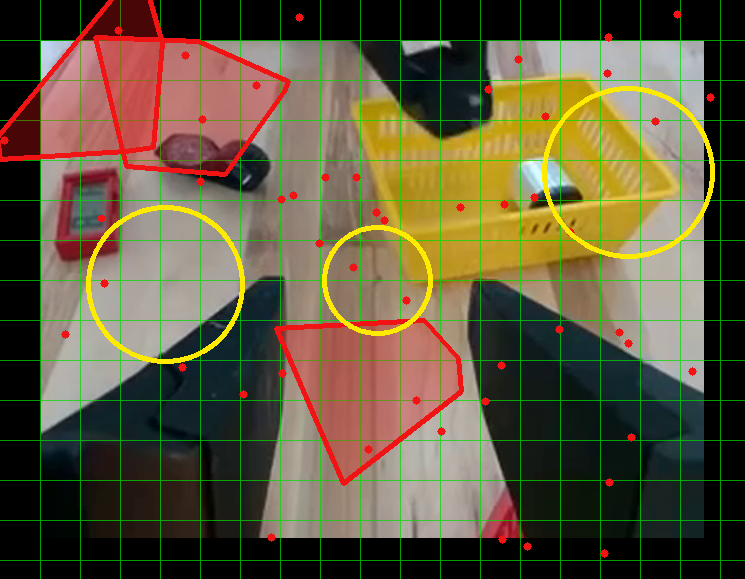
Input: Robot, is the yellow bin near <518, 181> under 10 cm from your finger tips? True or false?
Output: false
